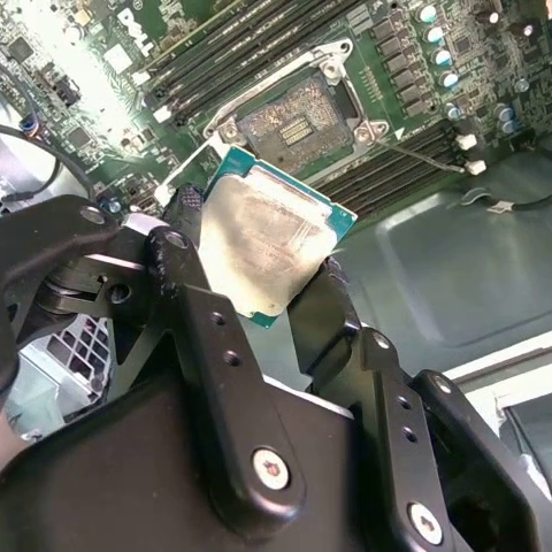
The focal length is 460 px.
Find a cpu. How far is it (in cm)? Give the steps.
Position in the image: (273, 246)
Edge pixels: (202, 208), (315, 273)
Span in pixels = sqrt((315 - 202)^2 + (273 - 208)^2) = 130 px
True span ≈ 4.2 cm
Distance from the camera = focal length * true span / span in pixels = 460 * 4.2 / 130 = 14.9 cm
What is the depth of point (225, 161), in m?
0.132
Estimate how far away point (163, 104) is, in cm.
27.5
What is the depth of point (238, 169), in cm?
13.3
